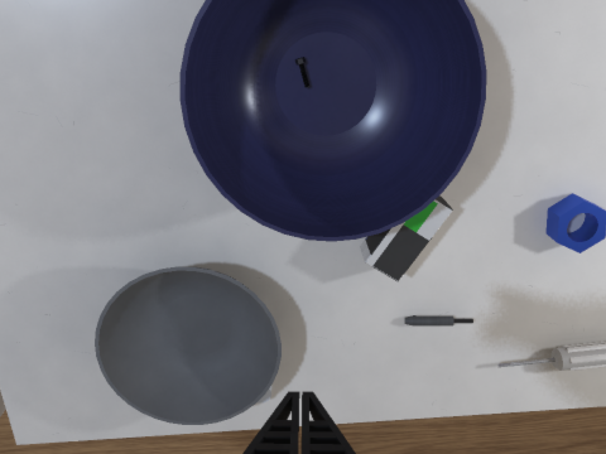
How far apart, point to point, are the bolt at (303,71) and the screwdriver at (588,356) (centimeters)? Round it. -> 34 cm
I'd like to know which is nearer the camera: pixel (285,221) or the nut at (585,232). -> pixel (285,221)
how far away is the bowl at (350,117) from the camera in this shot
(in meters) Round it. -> 0.41 m
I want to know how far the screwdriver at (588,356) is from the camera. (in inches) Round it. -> 18 in
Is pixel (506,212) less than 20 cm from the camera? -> no
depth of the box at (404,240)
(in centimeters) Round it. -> 41 cm
